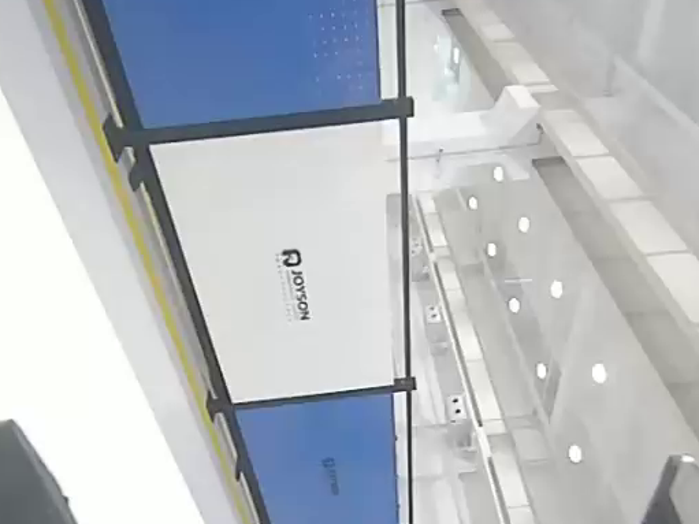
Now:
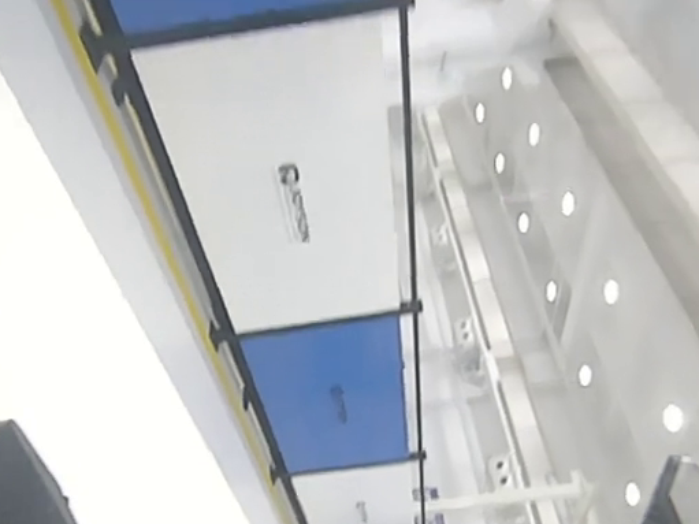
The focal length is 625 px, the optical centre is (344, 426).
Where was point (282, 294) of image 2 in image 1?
[279, 368]
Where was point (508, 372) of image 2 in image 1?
[499, 449]
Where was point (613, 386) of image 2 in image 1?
[603, 465]
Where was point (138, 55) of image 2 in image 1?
[156, 149]
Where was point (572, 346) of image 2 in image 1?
[562, 425]
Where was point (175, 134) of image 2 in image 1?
[185, 217]
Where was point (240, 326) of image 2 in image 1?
[236, 397]
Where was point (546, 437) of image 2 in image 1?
[537, 513]
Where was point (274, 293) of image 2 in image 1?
[271, 367]
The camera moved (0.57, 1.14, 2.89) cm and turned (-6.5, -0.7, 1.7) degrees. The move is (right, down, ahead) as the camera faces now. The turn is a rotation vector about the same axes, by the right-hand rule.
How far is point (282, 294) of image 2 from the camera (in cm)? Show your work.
In image 1: (279, 368)
Lens distortion: small
Corrected for the turn = (279, 368) rotated by (6.5, 0.7, -1.7) degrees = (283, 297)
Disparity in y = 297 - 294 = 3 px, too small to triangulate
Estimated depth ≈ 258.4 cm
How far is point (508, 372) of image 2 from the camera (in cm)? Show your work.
In image 1: (499, 449)
Lens distortion: small
Corrected for the turn = (499, 449) rotated by (6.5, 0.7, -1.7) degrees = (507, 373)
Disparity in x = 507 - 508 = -1 px, too small to triangulate
Estimated depth ≈ 592.3 cm
